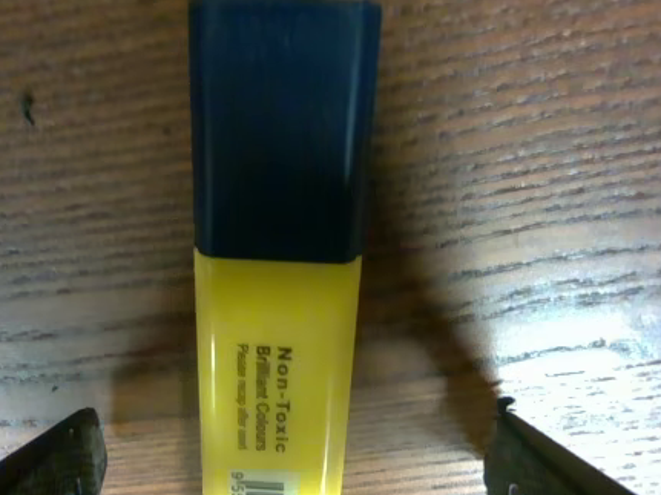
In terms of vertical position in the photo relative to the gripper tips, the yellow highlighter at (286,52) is further up.
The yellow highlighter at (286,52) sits 0.068 m from the gripper's fingertips.
